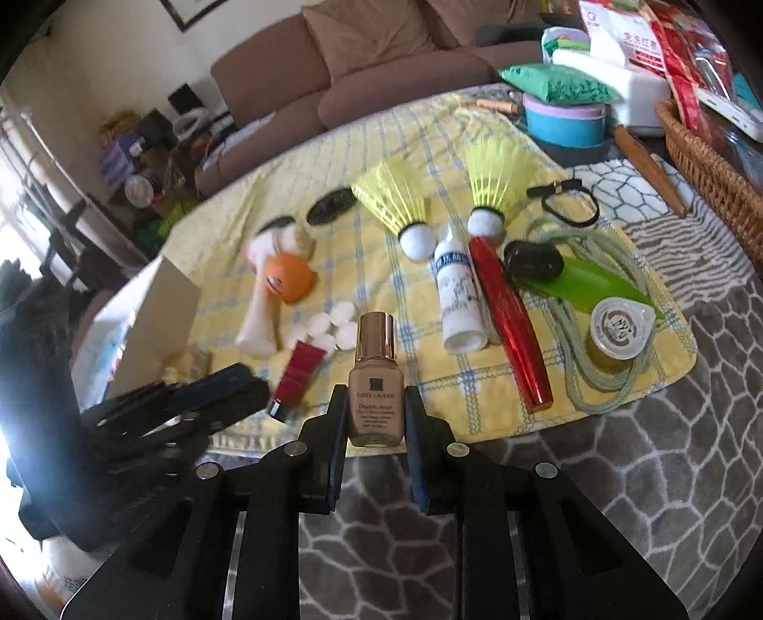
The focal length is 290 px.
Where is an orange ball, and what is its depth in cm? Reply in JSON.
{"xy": [290, 278], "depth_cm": 22.3}
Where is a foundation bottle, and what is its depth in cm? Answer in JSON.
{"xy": [377, 384], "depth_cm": 11.3}
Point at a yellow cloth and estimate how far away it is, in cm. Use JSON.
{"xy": [358, 261], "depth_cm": 24.3}
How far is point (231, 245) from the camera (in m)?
0.361
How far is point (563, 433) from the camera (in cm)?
11.7
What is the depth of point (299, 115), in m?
0.883
